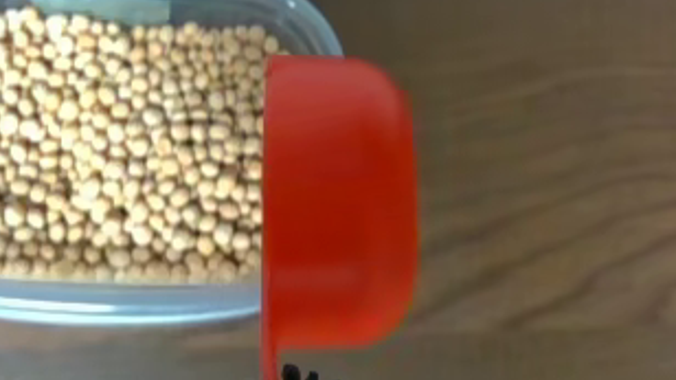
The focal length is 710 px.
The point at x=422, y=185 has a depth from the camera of 13.0 inches.
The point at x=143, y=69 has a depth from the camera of 9.7 inches.
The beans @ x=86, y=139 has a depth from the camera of 9.4 inches.
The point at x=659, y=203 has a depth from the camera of 14.2 inches.
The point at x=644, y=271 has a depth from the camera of 13.9 inches.
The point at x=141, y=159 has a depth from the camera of 9.5 inches.
